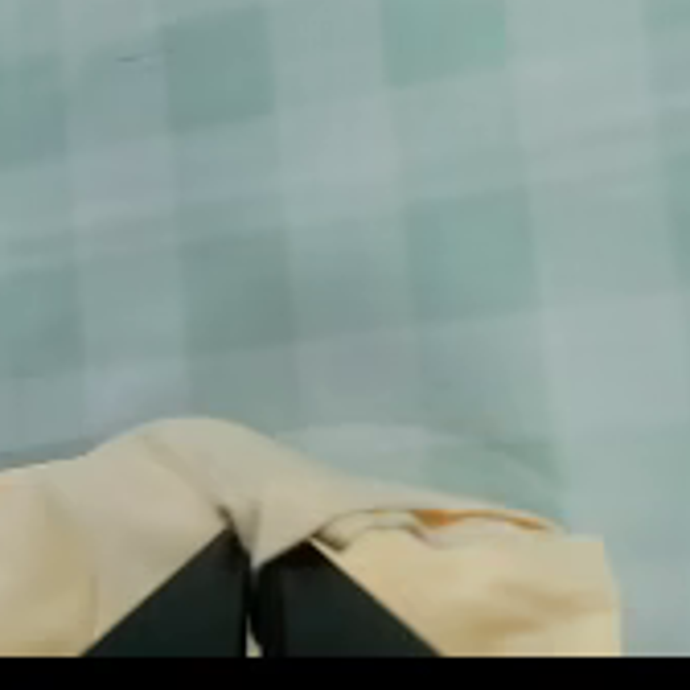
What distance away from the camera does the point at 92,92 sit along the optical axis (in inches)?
13.33

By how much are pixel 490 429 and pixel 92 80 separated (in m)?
0.19

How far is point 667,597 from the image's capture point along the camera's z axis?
0.958 ft

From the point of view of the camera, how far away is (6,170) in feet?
1.13

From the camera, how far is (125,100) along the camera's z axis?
0.34 meters

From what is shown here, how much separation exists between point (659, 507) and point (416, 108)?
0.15m

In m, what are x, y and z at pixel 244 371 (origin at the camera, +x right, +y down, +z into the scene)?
(-0.035, 0.009, 0.322)

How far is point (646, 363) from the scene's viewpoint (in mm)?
297

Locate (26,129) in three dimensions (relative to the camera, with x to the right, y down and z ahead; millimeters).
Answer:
(-118, -81, 343)

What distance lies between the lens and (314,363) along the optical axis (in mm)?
317

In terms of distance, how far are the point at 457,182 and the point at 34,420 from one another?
6.77 inches

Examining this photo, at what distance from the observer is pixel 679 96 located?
0.30m

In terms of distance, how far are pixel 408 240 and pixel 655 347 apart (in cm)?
8.2

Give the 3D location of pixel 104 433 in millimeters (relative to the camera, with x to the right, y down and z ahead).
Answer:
(-86, 32, 331)

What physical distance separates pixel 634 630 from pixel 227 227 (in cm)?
18.2

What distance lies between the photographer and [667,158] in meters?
0.30

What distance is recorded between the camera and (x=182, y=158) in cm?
33.0

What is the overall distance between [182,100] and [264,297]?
7.7cm
